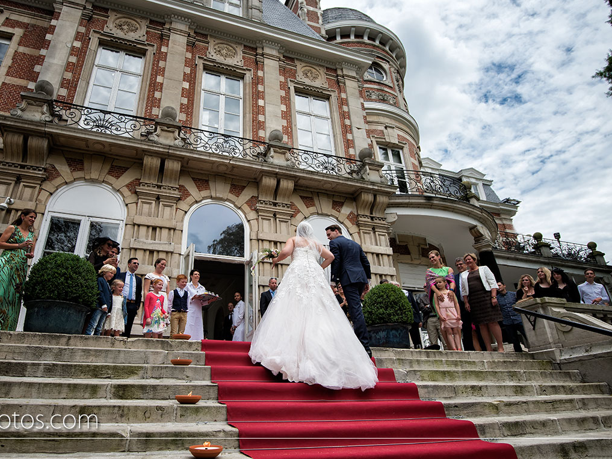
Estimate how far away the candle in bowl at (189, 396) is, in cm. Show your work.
Opposite edges: (175, 397), (201, 397)
Physical size ≈ 22.1 cm
Apparent size = 201 - 175 = 26 px
Focal length ≈ 360 px
Distance = focal length × physical size / apparent size = 360 × 22.1 / 26 = 306.0 cm
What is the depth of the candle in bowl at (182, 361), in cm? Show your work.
Opposite edges: (170, 361), (192, 362)
Physical size ≈ 23.5 cm
Apparent size = √((192 - 170)² + (362 - 361)²) = 22 px
Distance = focal length × physical size / apparent size = 360 × 23.5 / 22 = 384.5 cm
